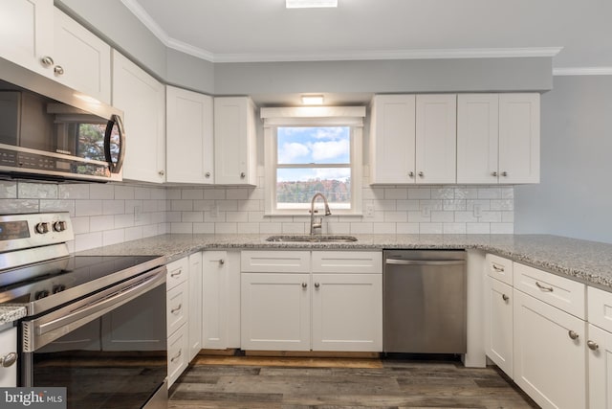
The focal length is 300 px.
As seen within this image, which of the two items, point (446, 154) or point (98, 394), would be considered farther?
point (446, 154)

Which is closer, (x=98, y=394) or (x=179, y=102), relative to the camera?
(x=98, y=394)

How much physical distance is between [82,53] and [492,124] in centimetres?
280

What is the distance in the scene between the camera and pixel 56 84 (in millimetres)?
1215

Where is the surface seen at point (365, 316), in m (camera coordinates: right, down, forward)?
(0.44, 0.83, 2.24)

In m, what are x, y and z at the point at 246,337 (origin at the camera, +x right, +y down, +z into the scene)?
(-0.45, 1.00, 2.28)

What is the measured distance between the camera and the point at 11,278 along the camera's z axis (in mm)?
1189

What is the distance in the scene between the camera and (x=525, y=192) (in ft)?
8.99

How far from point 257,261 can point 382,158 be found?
1.31 m

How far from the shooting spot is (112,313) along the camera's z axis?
1239 mm

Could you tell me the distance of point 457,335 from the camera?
7.18ft

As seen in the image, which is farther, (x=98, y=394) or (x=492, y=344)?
(x=492, y=344)

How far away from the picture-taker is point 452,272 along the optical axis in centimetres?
218

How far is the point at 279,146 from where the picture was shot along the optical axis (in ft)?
9.73

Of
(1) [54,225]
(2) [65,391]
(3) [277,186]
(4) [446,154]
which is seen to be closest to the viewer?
(2) [65,391]

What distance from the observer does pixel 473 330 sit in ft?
7.14

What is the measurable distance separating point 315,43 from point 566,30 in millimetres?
1754

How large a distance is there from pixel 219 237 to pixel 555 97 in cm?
323

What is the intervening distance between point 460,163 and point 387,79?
904 mm

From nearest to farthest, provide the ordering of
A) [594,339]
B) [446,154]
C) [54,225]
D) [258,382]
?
[594,339] → [54,225] → [258,382] → [446,154]

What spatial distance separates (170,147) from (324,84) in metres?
1.31

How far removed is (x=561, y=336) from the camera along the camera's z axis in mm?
1425

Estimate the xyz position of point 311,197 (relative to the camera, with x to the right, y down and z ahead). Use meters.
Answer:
(0.05, -0.07, 2.96)
